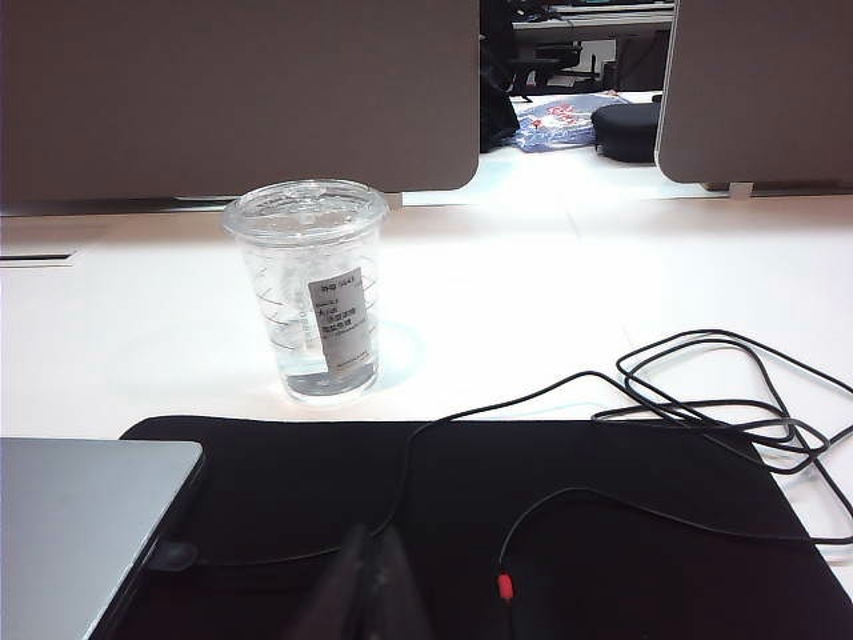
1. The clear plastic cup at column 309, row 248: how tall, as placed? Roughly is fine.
Around 13 centimetres.
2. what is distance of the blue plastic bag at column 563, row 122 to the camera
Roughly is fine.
Around 98 centimetres.
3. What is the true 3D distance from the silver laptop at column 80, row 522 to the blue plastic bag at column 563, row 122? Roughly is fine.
Around 89 centimetres.
